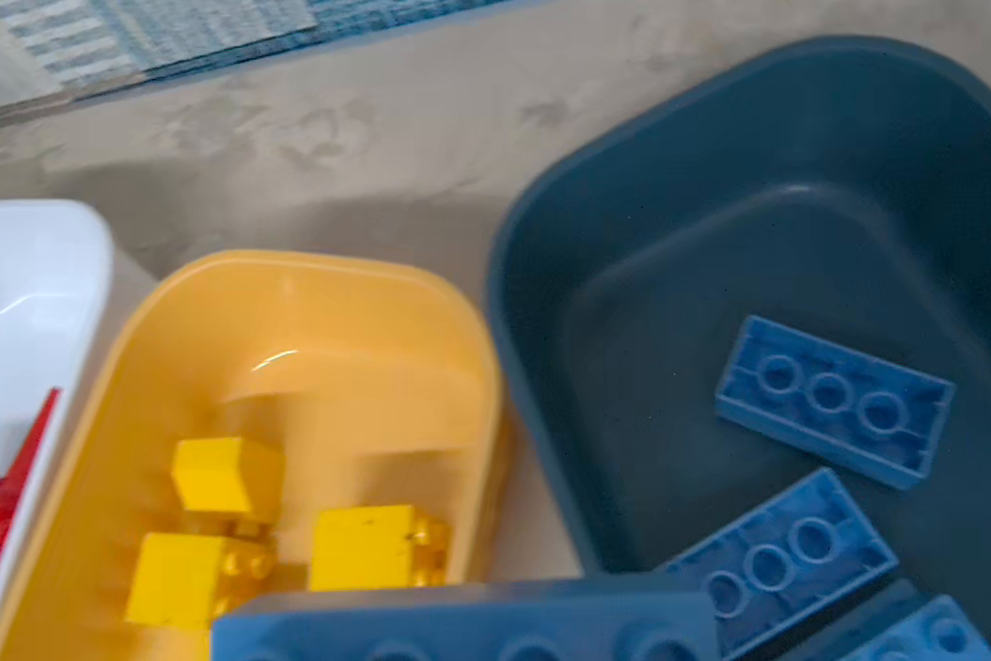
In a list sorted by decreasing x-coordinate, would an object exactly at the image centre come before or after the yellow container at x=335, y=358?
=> Before.
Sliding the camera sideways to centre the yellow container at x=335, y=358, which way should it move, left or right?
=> Left.
